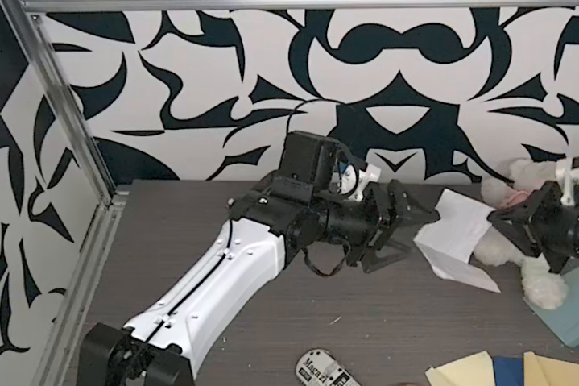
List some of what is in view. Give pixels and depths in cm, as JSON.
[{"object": "white black patterned glasses case", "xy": [328, 381], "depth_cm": 92.3}, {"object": "dark blue envelope", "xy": [510, 372], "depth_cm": 95.7}]
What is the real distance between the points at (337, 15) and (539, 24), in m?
0.332
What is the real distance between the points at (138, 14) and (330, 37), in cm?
30.9
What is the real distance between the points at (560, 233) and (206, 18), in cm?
66.3
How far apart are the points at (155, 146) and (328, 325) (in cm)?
49.9
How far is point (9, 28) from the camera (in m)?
0.957
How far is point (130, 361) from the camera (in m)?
0.522
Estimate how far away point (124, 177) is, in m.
1.230
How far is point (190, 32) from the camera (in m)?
1.001
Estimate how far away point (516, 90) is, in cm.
110.4
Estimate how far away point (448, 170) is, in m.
1.243
